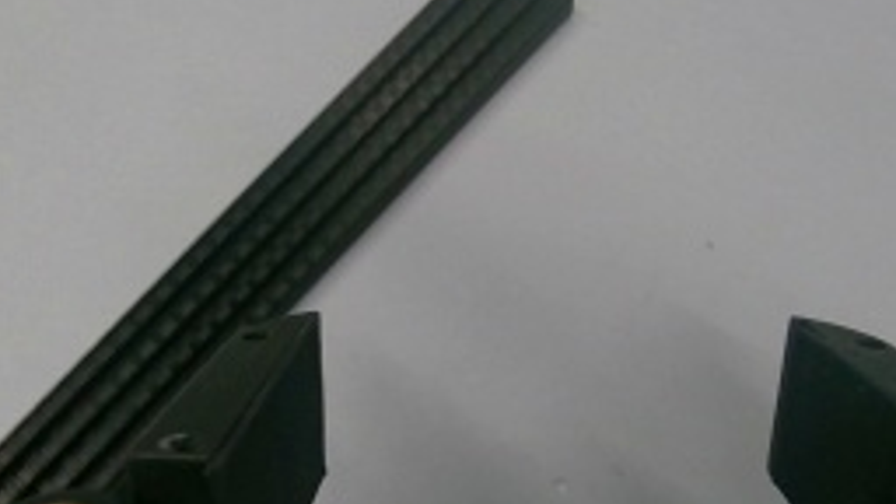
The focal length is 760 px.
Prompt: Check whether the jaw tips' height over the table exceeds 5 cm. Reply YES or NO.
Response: NO

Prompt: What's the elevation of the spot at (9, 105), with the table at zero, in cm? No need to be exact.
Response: 0

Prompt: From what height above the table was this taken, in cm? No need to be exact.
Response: 13

